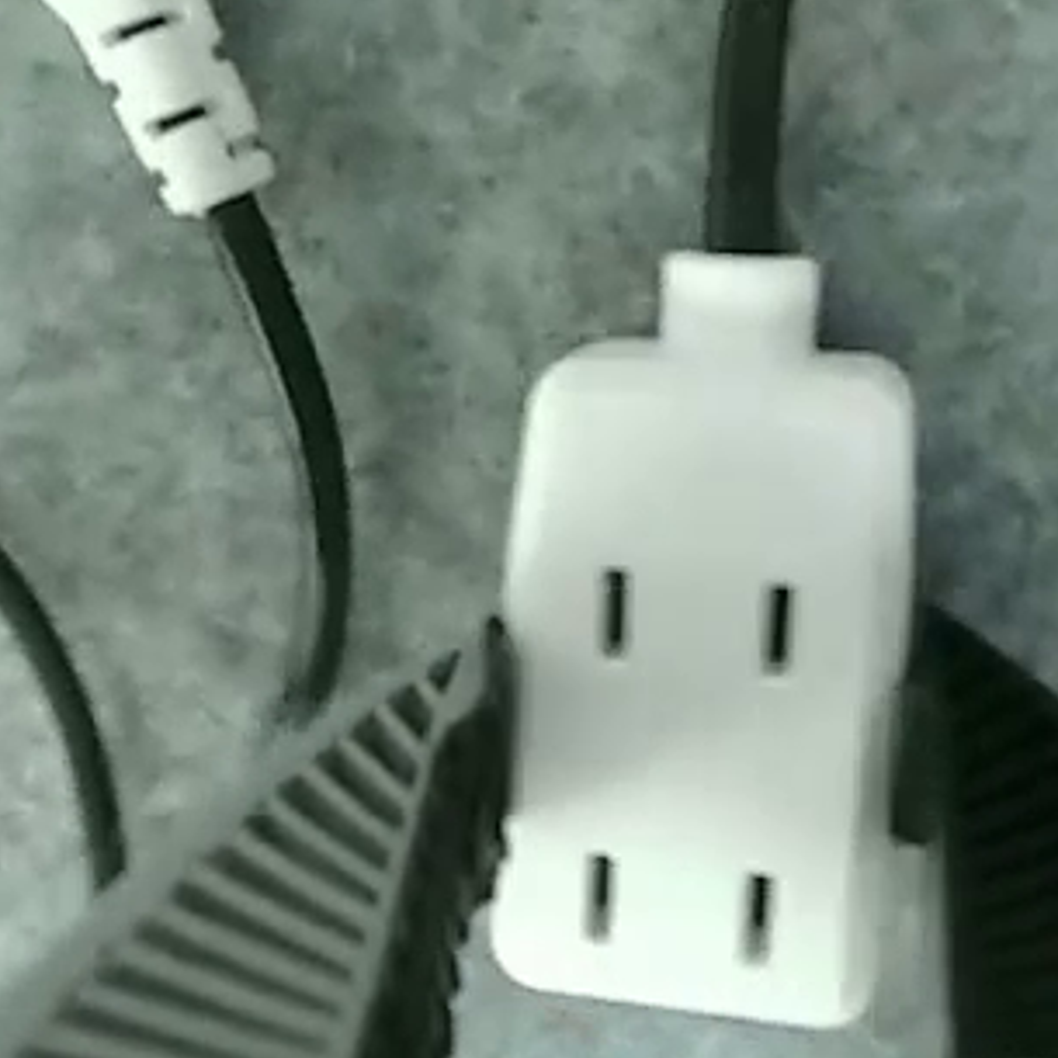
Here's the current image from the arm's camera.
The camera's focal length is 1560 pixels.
- Would the centre of the photo get closer to the white outlet socket if the white outlet socket were nudged slightly leftward? Answer in JSON.
- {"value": "yes"}
- To get the white outlet socket more centred, should the arm rotate the camera a bit left? Answer in JSON.
- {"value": "no"}
